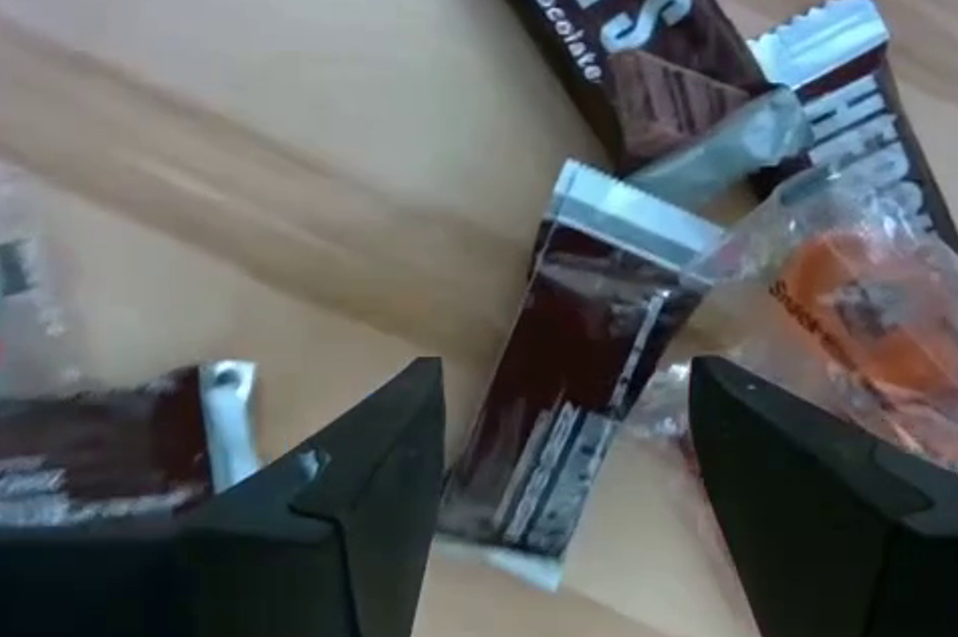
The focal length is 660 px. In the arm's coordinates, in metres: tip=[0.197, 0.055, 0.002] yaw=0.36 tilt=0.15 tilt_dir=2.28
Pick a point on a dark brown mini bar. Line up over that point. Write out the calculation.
Dark brown mini bar: at (575, 375)
Where the gripper would land: (585, 384)
Gap right in the picture: about -0.002 m
Gap up in the picture: about 0.001 m
Picture right, in the arm's axes = (cos(yaw), sin(yaw)) = (cos(0.36), sin(0.36)) = (0.936, 0.352)
Picture up, in the arm's axes = (-sin(yaw), cos(yaw)) = (-0.352, 0.936)
Move = gap right * picture right + gap up * picture up = -0.002 * (0.936, 0.352) + 0.001 * (-0.352, 0.936) = (-0.002, 0.000) m
Target = tip + move = (0.197, 0.055) + (-0.002, 0.000) = (0.195, 0.055) m
Length of the move = sqrt((-0.002)^2 + 0.000^2) = 0.002 m
Lined up already (within 0.02 m)? 0.002 < 0.02, so yes
